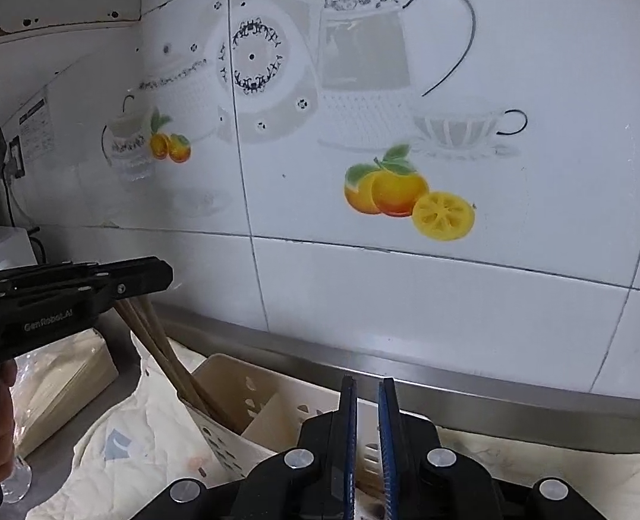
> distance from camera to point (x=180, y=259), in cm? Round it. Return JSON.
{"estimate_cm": 41}
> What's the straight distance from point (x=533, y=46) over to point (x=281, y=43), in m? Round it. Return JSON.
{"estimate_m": 0.18}
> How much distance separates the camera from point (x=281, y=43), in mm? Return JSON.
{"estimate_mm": 250}
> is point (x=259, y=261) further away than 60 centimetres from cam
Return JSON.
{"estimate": false}
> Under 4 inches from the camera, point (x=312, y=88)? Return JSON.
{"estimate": false}
